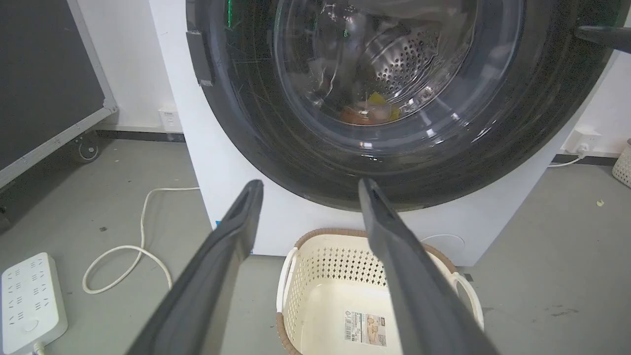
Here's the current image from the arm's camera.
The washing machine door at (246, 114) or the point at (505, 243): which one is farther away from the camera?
the point at (505, 243)

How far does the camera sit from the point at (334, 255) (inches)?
roughly 20.3in

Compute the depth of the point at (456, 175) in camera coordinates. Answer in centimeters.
roughly 36.8cm

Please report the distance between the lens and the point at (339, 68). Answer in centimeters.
roughly 35.8cm

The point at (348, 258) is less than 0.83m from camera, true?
yes

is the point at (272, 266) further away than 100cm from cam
no

